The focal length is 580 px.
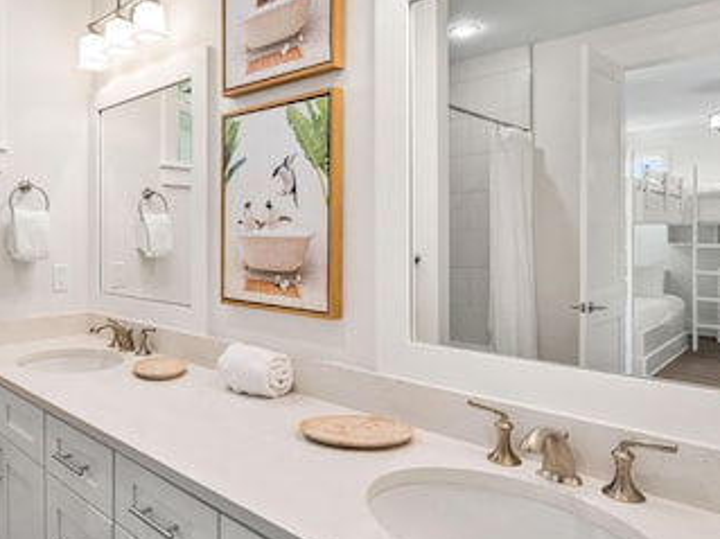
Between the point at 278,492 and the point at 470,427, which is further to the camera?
the point at 470,427

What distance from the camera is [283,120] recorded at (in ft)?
5.27

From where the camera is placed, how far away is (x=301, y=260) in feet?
5.20

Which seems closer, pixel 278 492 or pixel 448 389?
pixel 278 492

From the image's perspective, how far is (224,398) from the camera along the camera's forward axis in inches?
59.9

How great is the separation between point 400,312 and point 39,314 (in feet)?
5.19

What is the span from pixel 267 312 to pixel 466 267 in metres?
0.63

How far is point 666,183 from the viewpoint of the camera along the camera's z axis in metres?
1.16

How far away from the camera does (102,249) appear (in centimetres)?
226

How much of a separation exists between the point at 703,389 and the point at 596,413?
0.55 feet

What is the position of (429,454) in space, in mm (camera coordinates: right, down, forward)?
(123, 365, 1224)

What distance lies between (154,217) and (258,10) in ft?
2.76

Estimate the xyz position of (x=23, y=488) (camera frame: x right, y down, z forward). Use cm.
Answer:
(-97, 63, 155)

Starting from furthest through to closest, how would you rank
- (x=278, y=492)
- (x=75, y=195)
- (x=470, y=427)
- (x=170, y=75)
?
(x=75, y=195)
(x=170, y=75)
(x=470, y=427)
(x=278, y=492)

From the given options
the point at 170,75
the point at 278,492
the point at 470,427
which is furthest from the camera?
the point at 170,75

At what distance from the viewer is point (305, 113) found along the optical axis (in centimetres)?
155

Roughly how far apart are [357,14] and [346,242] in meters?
0.58

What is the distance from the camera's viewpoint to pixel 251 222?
1.71m

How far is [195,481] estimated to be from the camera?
1.00 m

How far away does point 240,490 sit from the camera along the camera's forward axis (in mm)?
975

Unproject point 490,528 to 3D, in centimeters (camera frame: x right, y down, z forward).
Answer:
(22, 46, 114)

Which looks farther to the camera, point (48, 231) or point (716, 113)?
point (48, 231)

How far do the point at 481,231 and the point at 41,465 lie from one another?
4.21 feet
